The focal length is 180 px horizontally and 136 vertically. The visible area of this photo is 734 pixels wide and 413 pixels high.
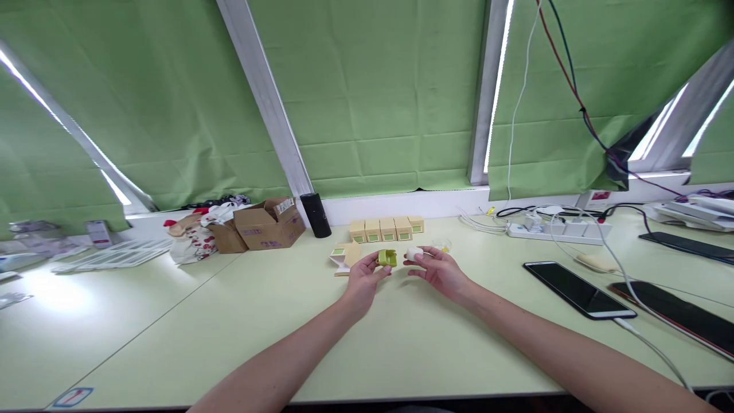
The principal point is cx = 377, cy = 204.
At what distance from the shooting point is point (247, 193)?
0.872 meters

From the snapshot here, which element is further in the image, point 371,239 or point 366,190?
point 366,190

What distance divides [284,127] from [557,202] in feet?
3.825

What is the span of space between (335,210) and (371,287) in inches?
20.52

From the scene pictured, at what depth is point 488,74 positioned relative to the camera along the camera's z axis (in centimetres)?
59.2

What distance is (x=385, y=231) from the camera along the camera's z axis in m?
0.618

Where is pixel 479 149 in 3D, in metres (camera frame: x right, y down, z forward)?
(0.410, -0.294, 0.739)

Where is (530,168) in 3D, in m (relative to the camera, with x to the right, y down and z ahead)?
(0.619, -0.194, 0.741)

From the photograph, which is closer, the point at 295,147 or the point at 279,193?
the point at 295,147

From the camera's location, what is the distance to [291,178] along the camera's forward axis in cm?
76.4

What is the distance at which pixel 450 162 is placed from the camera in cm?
79.1

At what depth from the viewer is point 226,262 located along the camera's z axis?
616mm

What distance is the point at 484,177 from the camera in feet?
2.591

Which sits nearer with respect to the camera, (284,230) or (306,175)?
(284,230)

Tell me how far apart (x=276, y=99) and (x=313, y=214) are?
53.3cm

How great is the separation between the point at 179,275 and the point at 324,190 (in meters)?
0.598

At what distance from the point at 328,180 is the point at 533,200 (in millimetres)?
896

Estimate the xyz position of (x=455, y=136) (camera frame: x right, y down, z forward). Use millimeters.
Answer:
(315, -359, 734)

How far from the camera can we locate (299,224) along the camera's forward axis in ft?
2.433

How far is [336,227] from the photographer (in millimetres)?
784

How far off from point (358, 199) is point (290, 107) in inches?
19.73
